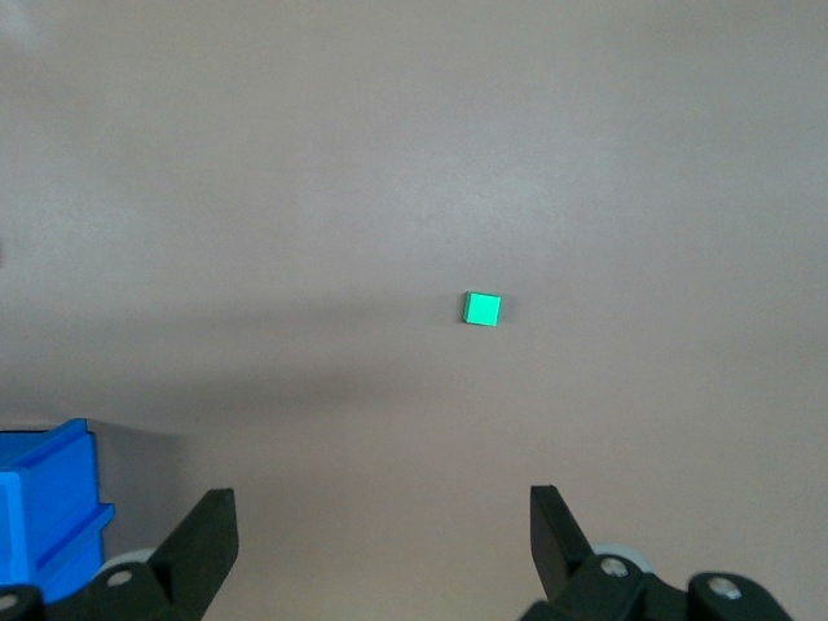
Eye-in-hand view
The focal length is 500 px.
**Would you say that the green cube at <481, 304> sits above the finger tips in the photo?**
yes

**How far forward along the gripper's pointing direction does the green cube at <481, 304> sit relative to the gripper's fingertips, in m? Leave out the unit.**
0.438

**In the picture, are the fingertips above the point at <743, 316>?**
no

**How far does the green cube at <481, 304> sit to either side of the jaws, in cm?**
right 9.2

